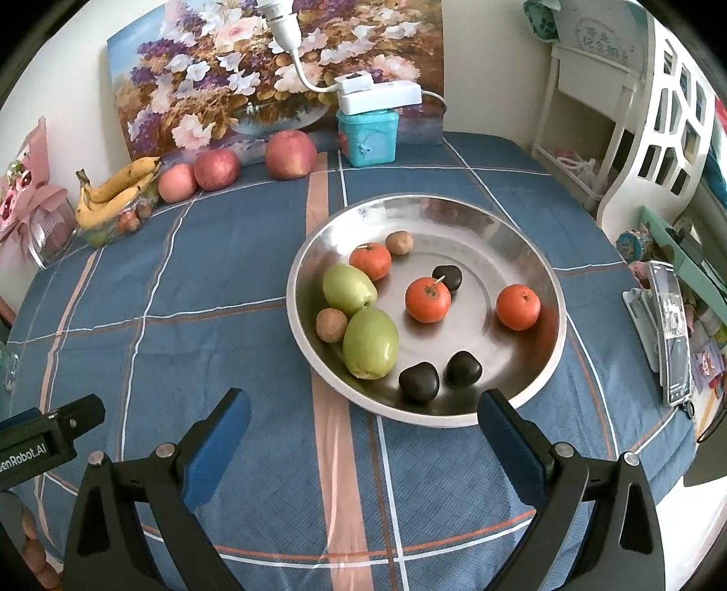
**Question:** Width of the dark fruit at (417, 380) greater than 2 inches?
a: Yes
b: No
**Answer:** b

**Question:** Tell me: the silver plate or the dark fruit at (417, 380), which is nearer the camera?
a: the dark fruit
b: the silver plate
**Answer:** a

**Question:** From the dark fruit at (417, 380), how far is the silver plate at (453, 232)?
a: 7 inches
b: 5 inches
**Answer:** a

